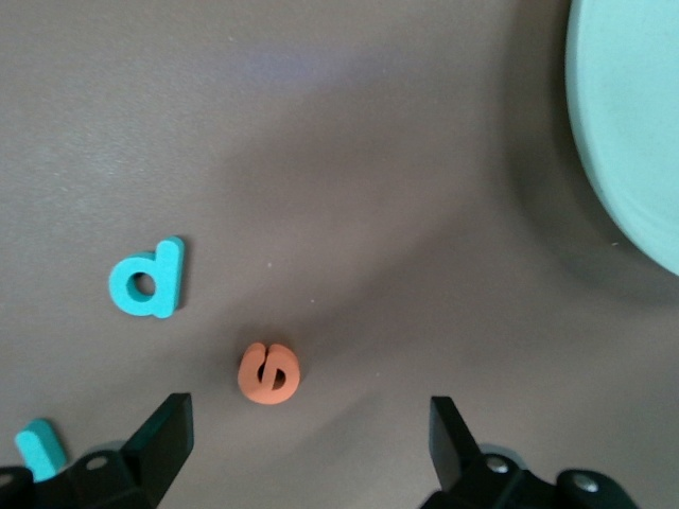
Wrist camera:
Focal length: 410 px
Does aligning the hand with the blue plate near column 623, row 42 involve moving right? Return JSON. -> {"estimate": true}
